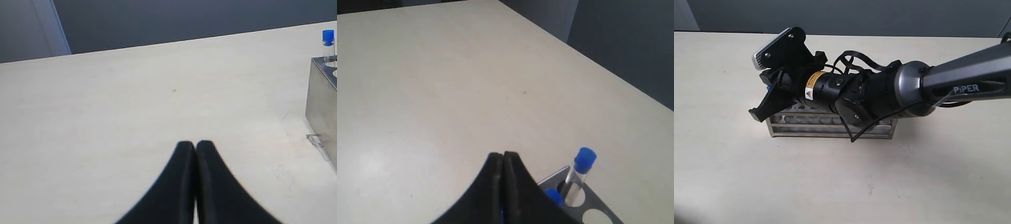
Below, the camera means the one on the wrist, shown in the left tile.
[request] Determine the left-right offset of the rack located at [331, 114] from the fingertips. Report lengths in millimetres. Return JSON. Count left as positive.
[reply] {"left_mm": -152}
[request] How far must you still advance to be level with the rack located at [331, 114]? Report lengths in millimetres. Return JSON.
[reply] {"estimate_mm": 221}
